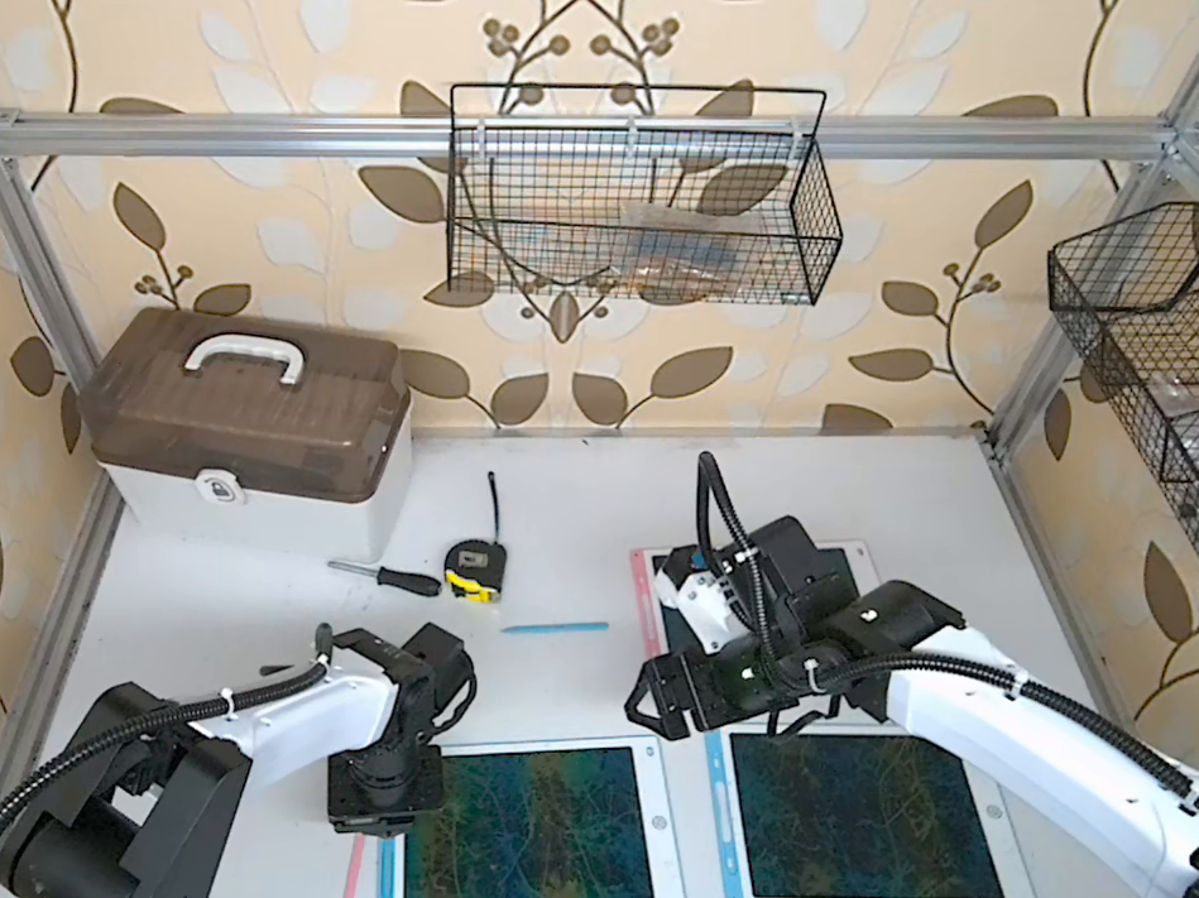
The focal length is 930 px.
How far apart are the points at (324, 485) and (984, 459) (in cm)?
85.1
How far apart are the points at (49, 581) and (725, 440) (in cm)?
86.6
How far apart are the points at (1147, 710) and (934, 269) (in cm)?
53.9
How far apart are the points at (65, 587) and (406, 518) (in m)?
0.43
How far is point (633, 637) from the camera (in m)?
1.04
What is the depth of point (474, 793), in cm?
92.2
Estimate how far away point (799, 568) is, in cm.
64.7
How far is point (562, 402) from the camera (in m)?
1.24
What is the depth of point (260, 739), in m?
0.53
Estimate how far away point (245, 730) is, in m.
0.52
